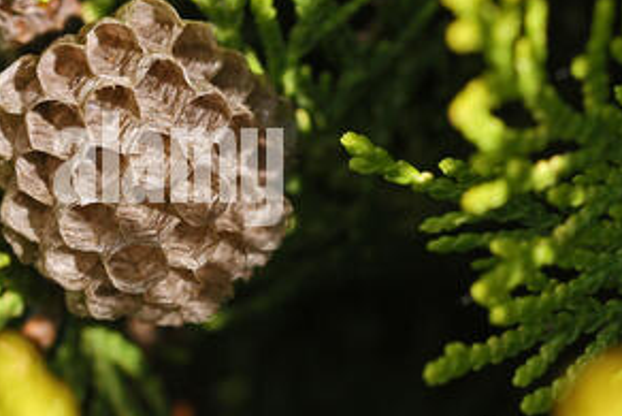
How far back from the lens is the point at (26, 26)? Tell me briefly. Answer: About 14.5 centimeters.
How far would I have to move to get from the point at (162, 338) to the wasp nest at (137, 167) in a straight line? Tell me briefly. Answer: I'd say 4.8 centimeters.
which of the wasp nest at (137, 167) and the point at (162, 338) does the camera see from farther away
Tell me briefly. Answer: The point at (162, 338).
